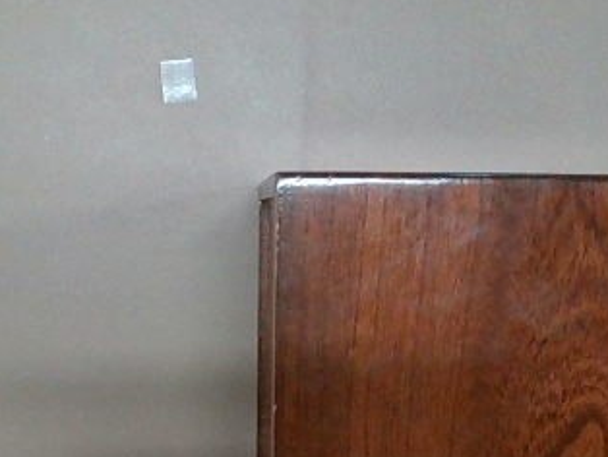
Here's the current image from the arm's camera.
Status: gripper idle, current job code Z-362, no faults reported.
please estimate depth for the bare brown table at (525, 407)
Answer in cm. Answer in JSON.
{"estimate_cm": 37}
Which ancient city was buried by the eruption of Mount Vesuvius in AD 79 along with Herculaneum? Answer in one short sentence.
Pompeii was buried along with Herculaneum.
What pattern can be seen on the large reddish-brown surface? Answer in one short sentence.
It has a wood grain pattern with darker streaks and curved swirls.
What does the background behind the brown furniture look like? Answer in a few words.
A plain grey surface
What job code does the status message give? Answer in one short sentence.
The current job code is Z-362.
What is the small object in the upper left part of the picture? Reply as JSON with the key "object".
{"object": "small whitish, shiny rectangular piece, possibly tape"}
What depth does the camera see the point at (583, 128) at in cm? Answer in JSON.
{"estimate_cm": 59}
